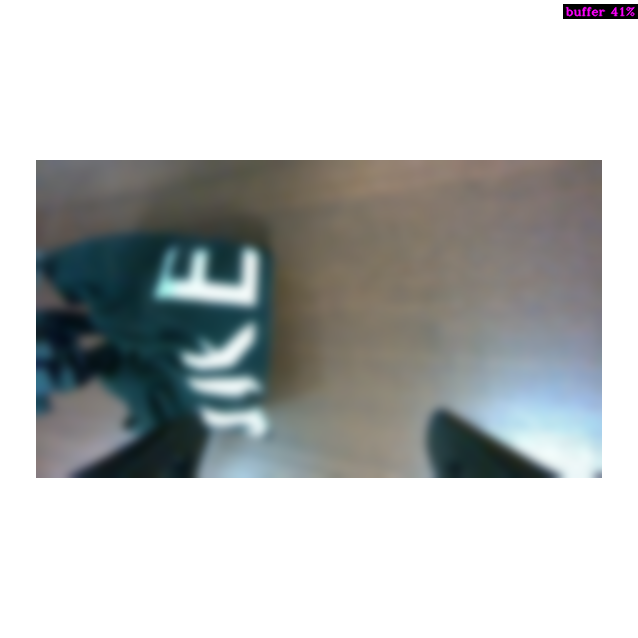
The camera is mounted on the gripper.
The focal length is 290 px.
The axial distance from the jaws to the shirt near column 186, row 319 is 12.6 cm.
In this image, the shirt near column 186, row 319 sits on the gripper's left.
